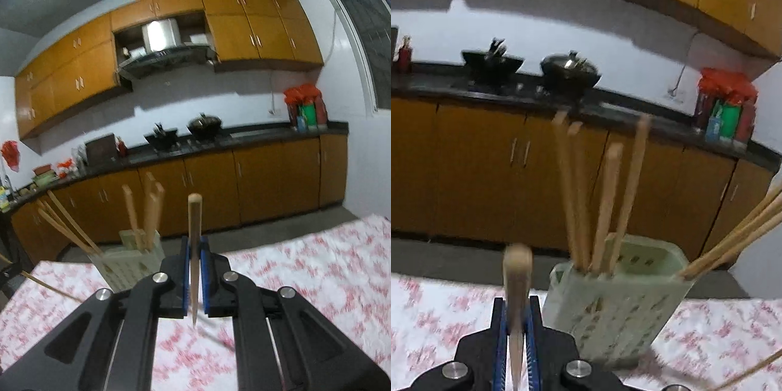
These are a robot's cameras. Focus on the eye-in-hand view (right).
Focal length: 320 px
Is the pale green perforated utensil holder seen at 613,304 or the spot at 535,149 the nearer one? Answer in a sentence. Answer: In the comparison between the pale green perforated utensil holder seen at 613,304 and the spot at 535,149, the closer to the camera is the pale green perforated utensil holder seen at 613,304.
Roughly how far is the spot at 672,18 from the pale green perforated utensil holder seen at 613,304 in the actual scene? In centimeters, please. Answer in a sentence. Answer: The pale green perforated utensil holder seen at 613,304 lies at a distance from the spot at 672,18 of about 213.4 centimeters.
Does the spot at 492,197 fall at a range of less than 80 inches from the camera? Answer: Yes.
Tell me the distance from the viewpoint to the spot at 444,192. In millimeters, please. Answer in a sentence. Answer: Looking through the camera, the spot at 444,192 is about 1374 millimeters away.
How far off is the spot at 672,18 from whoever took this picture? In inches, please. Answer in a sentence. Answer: The z-distance from the camera to the spot at 672,18 is 74.0 inches.
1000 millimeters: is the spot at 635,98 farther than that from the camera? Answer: Yes.
